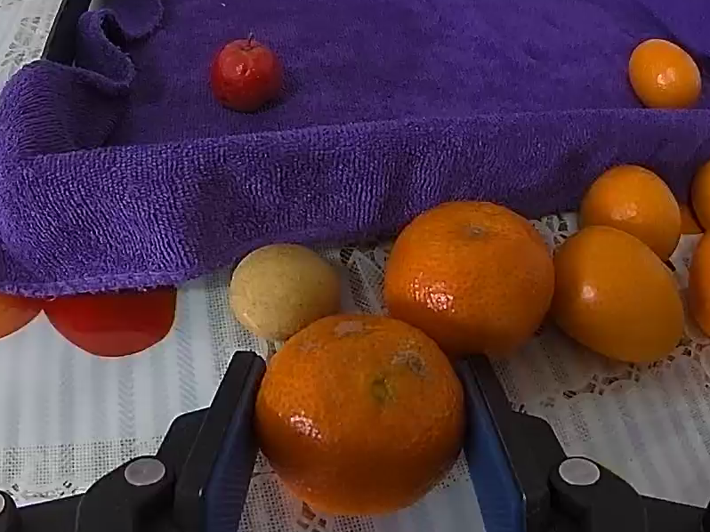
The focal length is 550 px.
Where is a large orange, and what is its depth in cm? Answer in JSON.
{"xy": [361, 413], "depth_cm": 9.0}
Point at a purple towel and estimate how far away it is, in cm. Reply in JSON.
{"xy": [415, 57], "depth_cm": 21.4}
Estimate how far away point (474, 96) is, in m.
0.201
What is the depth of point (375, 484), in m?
0.090
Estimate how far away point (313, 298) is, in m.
0.123
